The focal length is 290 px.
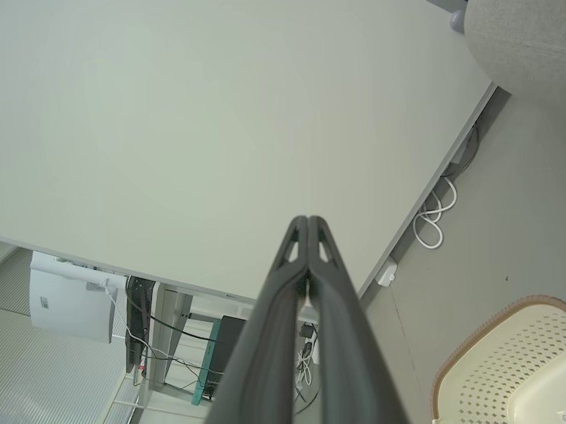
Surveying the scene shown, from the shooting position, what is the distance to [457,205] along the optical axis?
725 millimetres

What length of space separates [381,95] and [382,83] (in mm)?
27

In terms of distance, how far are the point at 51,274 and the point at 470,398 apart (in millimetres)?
1244

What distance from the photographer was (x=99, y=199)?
819 millimetres

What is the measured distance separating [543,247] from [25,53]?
1105mm

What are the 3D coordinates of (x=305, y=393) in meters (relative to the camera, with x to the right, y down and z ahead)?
(0.105, 0.880, 1.385)

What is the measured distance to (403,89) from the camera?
0.628 metres

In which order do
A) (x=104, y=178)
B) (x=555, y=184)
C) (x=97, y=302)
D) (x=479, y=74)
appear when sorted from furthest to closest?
(x=97, y=302), (x=104, y=178), (x=479, y=74), (x=555, y=184)

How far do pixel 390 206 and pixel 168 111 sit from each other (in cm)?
61.7

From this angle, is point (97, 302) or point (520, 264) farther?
point (97, 302)

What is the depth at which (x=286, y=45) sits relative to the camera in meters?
0.597

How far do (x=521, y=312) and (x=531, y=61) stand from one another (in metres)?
0.308

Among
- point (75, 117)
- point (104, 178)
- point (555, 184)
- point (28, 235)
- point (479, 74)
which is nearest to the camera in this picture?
point (555, 184)

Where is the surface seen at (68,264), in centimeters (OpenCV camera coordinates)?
(-72.9, 17.7, 102.8)

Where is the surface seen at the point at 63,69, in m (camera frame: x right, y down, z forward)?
(-0.473, -0.308, 0.639)

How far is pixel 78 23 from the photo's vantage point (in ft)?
1.944

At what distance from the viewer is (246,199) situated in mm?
802

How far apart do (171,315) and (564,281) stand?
1262 mm

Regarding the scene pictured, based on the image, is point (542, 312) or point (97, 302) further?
point (97, 302)

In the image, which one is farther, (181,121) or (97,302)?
(97,302)

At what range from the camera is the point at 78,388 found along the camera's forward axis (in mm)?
2200

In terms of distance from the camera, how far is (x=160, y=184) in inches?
31.00

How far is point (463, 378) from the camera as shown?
435mm
